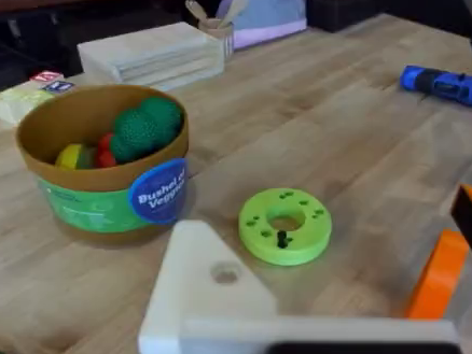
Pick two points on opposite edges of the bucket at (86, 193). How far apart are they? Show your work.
Physical span ≈ 15.8 cm
Edges: (102, 86), (102, 243)
Span in pixels = 243 - 86 = 157 px
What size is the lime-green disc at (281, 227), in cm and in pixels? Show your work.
Physical span ≈ 8.8 cm
Edges: (239, 227), (331, 227)
Span in pixels = 331 - 239 = 92 px
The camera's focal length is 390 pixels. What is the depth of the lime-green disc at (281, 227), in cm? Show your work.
Depth = focal length · physical span / span in pixels = 390 · 8.8 / 92 = 37.3 cm
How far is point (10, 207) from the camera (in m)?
0.40
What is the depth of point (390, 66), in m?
0.73
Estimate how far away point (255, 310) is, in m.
0.12
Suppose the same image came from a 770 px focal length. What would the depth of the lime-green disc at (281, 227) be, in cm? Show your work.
Depth = focal length · physical span / span in pixels = 770 · 8.8 / 92 = 73.7 cm
